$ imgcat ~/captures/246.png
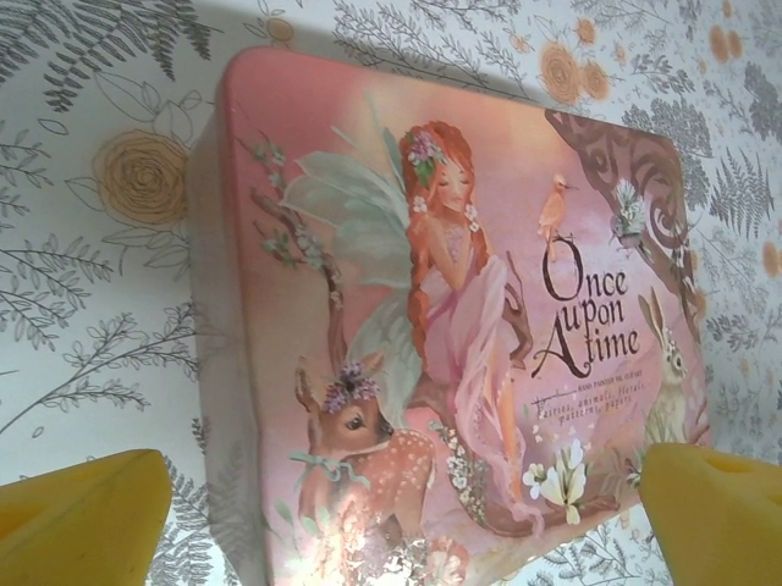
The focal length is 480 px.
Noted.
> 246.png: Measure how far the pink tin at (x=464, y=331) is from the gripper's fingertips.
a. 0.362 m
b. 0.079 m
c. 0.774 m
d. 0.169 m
b
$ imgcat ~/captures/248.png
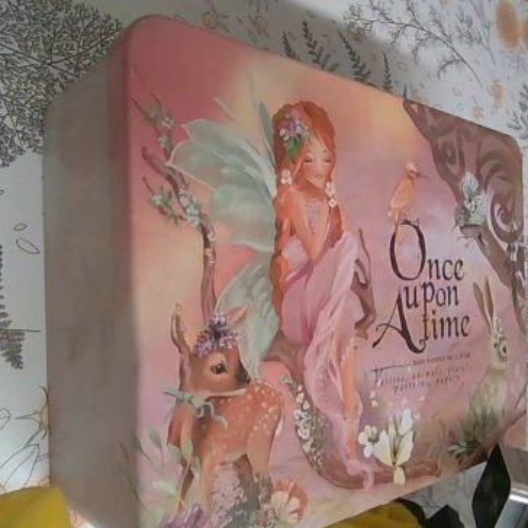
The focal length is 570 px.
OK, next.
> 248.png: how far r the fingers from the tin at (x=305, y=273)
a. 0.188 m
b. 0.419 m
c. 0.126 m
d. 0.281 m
c
